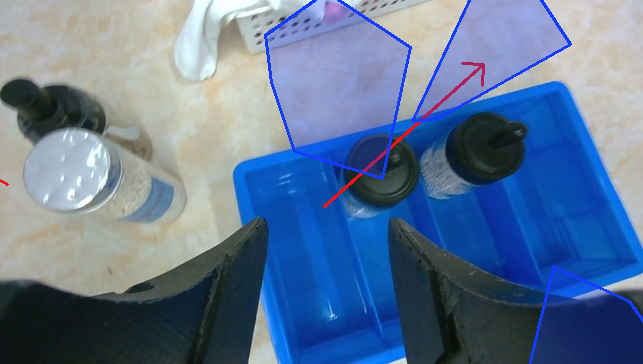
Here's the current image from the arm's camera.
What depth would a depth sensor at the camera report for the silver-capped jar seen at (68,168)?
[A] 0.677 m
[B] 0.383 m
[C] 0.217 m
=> C
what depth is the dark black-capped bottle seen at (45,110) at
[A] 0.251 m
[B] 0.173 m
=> A
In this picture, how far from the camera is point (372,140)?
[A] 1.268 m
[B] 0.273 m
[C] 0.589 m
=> B
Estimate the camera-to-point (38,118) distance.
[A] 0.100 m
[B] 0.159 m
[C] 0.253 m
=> C
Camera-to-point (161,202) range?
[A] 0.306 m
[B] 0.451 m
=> A
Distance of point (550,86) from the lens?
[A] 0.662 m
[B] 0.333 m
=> B
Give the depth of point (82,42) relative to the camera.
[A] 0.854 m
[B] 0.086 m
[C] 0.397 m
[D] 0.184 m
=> C
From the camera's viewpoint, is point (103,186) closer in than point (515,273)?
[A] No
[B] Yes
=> B
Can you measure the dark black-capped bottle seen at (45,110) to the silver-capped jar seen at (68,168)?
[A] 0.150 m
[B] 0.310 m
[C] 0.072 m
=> C
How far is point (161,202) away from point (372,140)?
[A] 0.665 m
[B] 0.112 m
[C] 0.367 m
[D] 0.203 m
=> D
